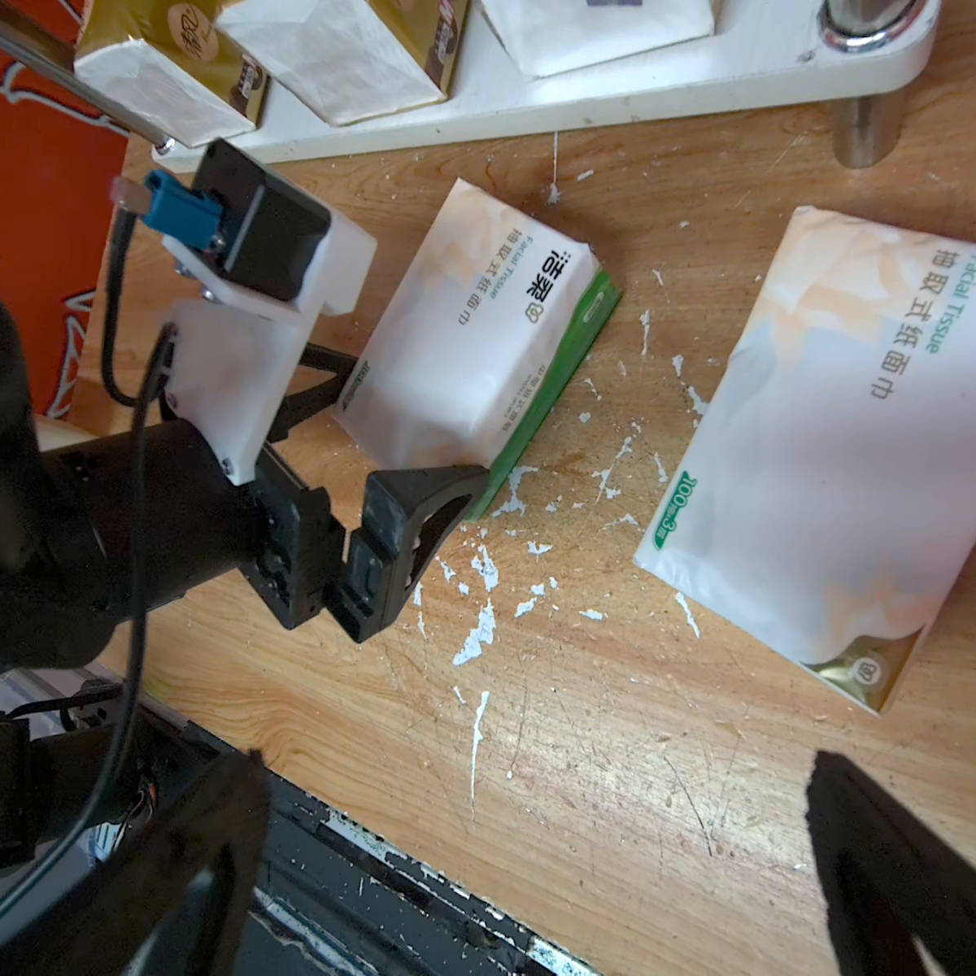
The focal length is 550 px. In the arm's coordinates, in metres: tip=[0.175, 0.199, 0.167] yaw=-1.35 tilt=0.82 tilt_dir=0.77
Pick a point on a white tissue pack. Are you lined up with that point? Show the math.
White tissue pack: pixel (910, 343)
Spot straight below the gripper: (728, 680)
Offset right in the picture ≈ 0.071 m
Offset up in the picture ≈ 0.102 m
Picture right, in the arm's axes = (cos(yaw), sin(yaw)) = (cos(-1.35), sin(-1.35)) = (0.219, -0.976)
Picture up, in the arm's axes = (-sin(yaw), cos(yaw)) = (0.976, 0.219)
Move = offset right * picture right + offset up * picture up = 0.071 * (0.219, -0.976) + 0.102 * (0.976, 0.219) = (0.115, -0.047) m
New position = tip + move = (0.175, 0.199) + (0.115, -0.047) = (0.290, 0.152) m
Distance to move = sqrt(0.115^2 + (-0.047)^2) = 0.124 m
Lined up (within 0.02 m)? 0.124 >= 0.02, so no
